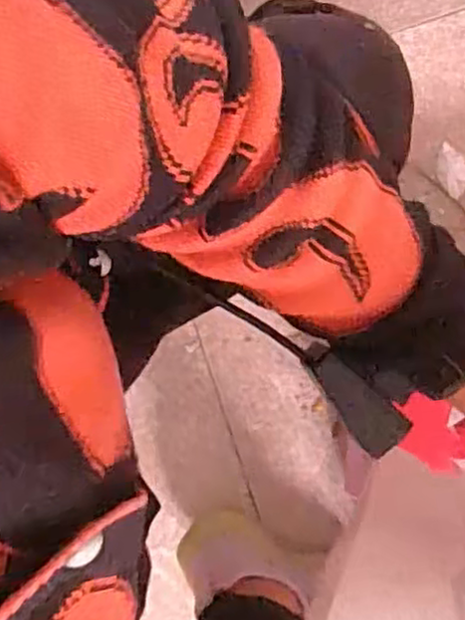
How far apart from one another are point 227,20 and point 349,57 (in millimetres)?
129

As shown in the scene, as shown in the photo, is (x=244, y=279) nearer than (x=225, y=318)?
Yes

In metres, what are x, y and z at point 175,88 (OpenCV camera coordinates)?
(-0.020, -0.081, 0.245)

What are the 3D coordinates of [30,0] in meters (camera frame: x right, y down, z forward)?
(-0.055, -0.086, 0.189)

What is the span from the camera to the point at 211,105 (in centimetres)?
25.4

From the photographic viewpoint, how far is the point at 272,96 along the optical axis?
28.0 cm

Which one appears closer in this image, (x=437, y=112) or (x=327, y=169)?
(x=327, y=169)

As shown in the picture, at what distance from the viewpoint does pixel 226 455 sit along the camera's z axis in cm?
82.9

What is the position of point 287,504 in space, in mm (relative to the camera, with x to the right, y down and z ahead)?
(67, 210, 815)

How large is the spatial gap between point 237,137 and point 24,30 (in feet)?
0.338

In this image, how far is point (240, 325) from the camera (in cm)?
82.0

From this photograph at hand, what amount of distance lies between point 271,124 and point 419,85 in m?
0.609

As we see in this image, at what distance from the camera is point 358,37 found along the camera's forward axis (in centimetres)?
36.4

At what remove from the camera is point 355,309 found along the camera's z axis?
33.4 cm

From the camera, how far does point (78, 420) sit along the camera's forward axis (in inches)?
10.33

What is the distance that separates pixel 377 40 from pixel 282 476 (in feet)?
1.857

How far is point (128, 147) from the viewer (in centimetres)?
23.6

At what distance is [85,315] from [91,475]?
5.7cm

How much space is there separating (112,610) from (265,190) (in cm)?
16.8

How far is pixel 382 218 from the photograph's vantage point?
0.316m

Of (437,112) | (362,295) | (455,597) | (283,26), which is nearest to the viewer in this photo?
(362,295)

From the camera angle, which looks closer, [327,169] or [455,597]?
[327,169]

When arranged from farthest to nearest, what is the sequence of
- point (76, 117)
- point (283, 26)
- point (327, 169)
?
point (283, 26)
point (327, 169)
point (76, 117)
